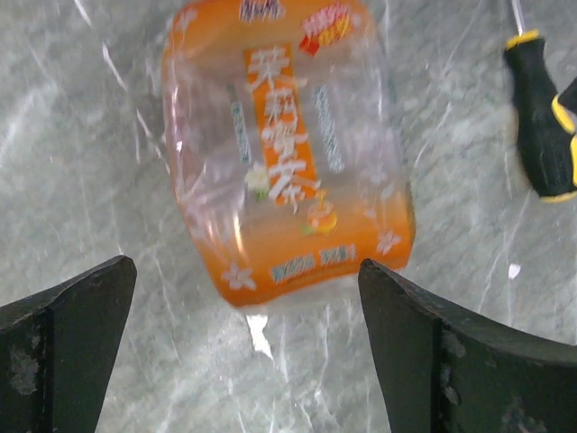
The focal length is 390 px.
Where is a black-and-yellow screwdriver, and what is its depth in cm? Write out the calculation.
Location: (547, 139)
Edge pixels: (516, 36), (565, 200)
Apparent size = sqrt((565 - 516)**2 + (200 - 36)**2) = 171 px
Physical size ~ 10.3 cm
Distance from the camera = focal length * physical size / apparent size = 390 * 10.3 / 171 = 23.5 cm
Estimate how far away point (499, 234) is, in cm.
25.8
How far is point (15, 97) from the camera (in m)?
0.221
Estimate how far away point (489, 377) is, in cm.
6.4
